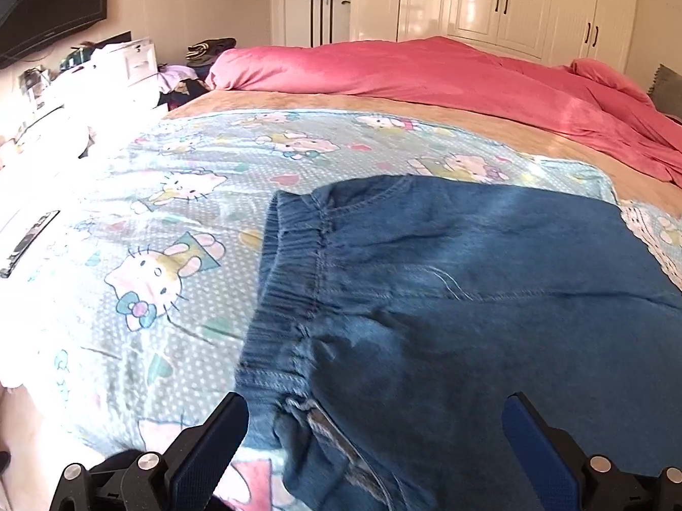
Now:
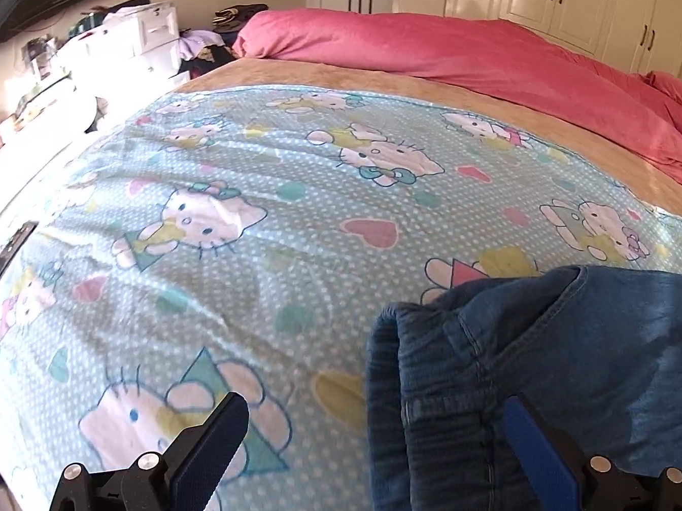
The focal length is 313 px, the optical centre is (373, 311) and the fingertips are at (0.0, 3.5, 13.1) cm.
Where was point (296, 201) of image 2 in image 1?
[244, 172]
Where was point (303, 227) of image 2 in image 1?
[246, 182]
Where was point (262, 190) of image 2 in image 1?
[225, 169]
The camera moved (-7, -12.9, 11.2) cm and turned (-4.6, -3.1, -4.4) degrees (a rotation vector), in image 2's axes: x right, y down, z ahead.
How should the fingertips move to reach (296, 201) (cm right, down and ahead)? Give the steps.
Match in image 1: (244, 172)
Lens distortion: too large to triangulate
Estimated depth: about 21.6 cm
Right of the camera: about -5.7 cm
Down from the camera: about -8.2 cm
From the fingertips = (right, down, depth) - fingertips = (-5.7, -8.2, 21.6) - (0.0, 3.5, 13.1) = (-5.7, -11.7, 8.5) cm
Between the fingers? no
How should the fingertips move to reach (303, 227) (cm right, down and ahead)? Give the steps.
Match in image 1: (246, 182)
Lens distortion: too large to triangulate
Estimated depth: about 20.0 cm
Right of the camera: about -4.7 cm
Down from the camera: about -5.6 cm
From the fingertips = (right, down, depth) - fingertips = (-4.7, -5.6, 20.0) - (0.0, 3.5, 13.1) = (-4.7, -9.1, 6.9) cm
Between the fingers? no
